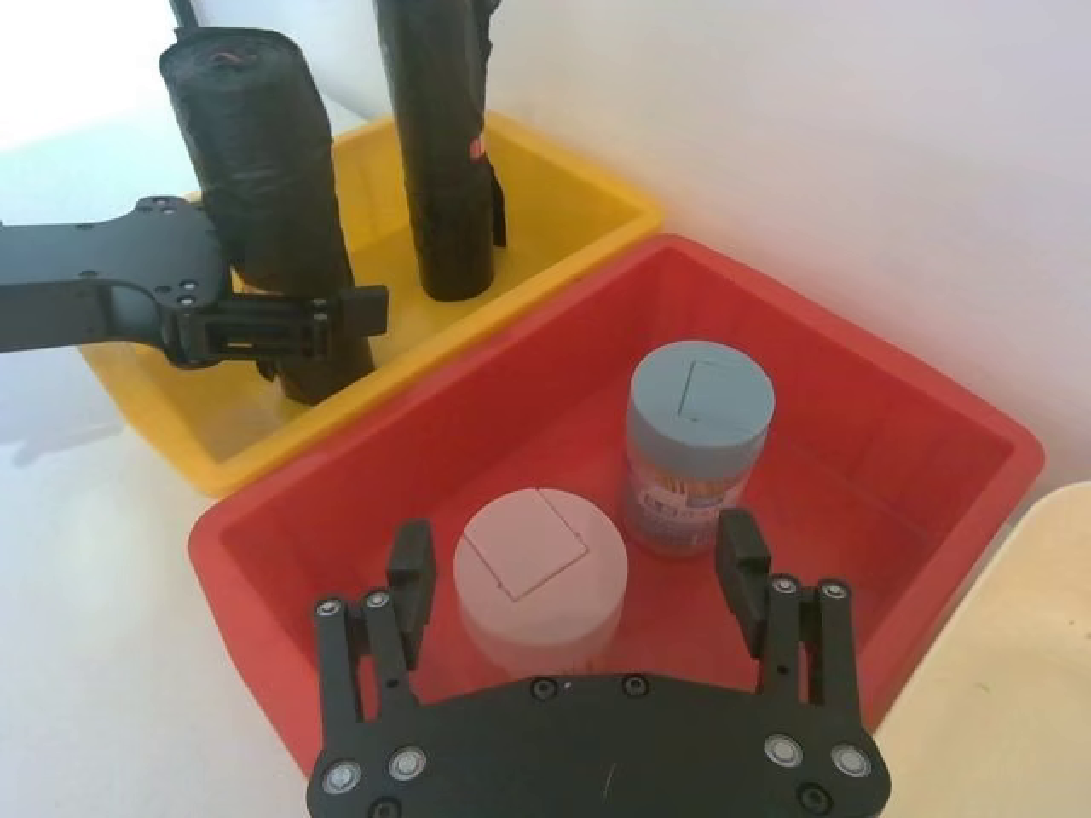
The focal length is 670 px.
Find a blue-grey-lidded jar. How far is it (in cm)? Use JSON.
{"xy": [699, 411], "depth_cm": 22.0}
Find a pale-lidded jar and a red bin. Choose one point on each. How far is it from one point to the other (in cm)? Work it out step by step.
Pale-lidded jar: pixel (532, 571), depth: about 18.3 cm
Red bin: pixel (955, 443), depth: about 24.6 cm
Offset across the image: about 15.8 cm
Depth offset = 24.6 - 18.3 = 6.3 cm
Straight-line distance = sqrt(offset across the image^2 + depth offset^2) = sqrt(15.8^2 + 6.3^2) = 17.0 cm
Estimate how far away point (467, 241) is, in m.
0.347
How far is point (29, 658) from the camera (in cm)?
25.2
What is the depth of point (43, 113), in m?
0.560
